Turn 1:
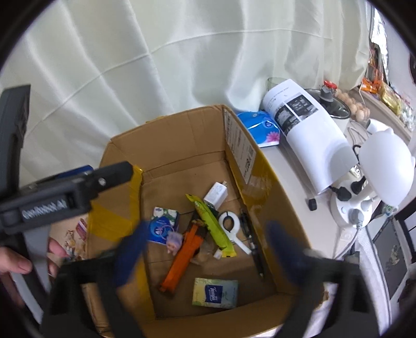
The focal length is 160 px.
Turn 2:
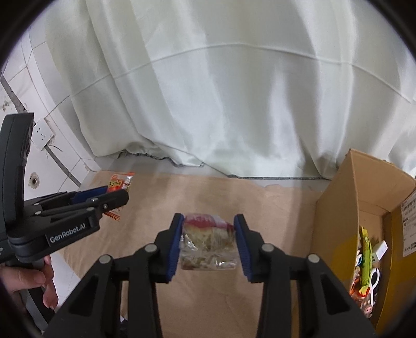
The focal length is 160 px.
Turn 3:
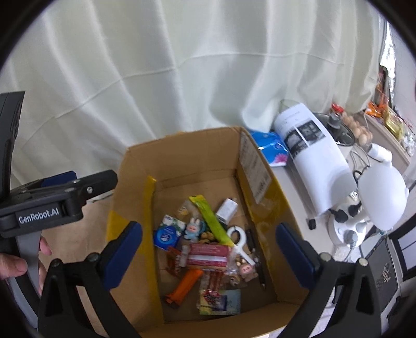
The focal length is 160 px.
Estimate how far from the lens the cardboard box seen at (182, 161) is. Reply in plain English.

Looks like 35.4 cm.

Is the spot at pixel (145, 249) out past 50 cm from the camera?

nope

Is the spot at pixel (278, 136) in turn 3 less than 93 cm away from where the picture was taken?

yep

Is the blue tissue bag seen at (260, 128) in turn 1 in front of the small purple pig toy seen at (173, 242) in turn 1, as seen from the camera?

nope

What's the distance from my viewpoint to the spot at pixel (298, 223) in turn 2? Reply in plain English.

That's 28.7 cm.

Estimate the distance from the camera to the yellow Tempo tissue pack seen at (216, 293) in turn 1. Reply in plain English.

Somewhere near 20.6 cm.

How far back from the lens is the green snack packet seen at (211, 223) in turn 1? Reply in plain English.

27.9 cm.

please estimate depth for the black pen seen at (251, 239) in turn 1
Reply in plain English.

Looks like 27.2 cm.

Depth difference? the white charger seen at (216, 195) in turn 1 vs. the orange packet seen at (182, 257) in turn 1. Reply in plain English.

Depth difference is 4.9 cm.

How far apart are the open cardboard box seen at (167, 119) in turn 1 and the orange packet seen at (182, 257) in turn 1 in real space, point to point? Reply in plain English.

Close to 25.5 cm.

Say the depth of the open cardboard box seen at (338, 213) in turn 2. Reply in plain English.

That's 17.7 cm.

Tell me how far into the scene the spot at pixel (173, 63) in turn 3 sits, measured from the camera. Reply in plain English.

24.1 cm.

